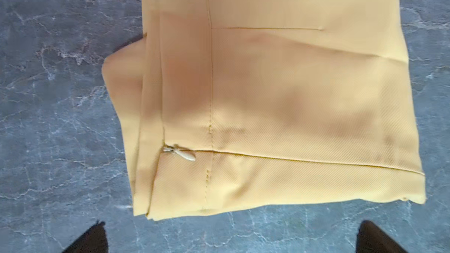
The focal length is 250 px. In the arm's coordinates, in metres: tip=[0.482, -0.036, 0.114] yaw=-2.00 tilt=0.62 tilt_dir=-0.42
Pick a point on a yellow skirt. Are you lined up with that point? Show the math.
Yellow skirt: pixel (272, 46)
Spot straight below the gripper: (230, 193)
Offset right in the image ≈ 0.032 m
Offset up in the image ≈ 0.096 m
Image right, in the arm's axes = (cos(yaw), sin(yaw)) = (cos(-2.00), sin(-2.00)) = (-0.416, -0.909)
Image up, in the arm's axes = (-sin(yaw), cos(yaw)) = (0.909, -0.416)
Move = offset right × image right + offset up × image up = 0.032 × (-0.416, -0.909) + 0.096 × (0.909, -0.416) = (0.074, -0.069) m
Goal = tip + move = (0.482, -0.036) + (0.074, -0.069) = (0.556, -0.105) m
Length of the move = √(0.074² + (-0.069)²) = 0.101 m
Lined up (within 0.02 m)? 0.101 ≥ 0.02, so no
